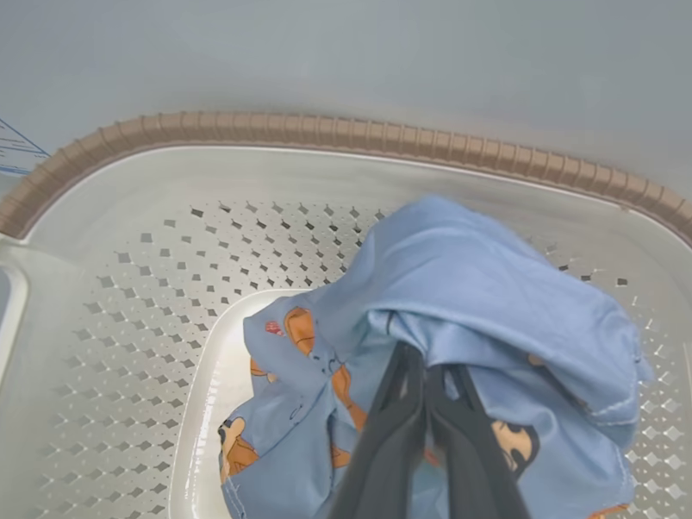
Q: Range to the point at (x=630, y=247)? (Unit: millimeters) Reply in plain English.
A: In camera coordinates, the point at (x=630, y=247) has a depth of 157 mm.
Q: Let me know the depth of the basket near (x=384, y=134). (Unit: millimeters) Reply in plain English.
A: From where the picture was taken, the basket near (x=384, y=134) is about 150 mm away.
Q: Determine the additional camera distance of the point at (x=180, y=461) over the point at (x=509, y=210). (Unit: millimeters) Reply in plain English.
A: Measured from the camera, the point at (x=180, y=461) sits behind the point at (x=509, y=210) by 80 mm.
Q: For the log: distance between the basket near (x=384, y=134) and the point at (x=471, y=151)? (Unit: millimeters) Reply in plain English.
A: The direct distance between the basket near (x=384, y=134) and the point at (x=471, y=151) works out to 32 mm.
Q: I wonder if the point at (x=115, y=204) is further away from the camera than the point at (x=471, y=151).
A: yes
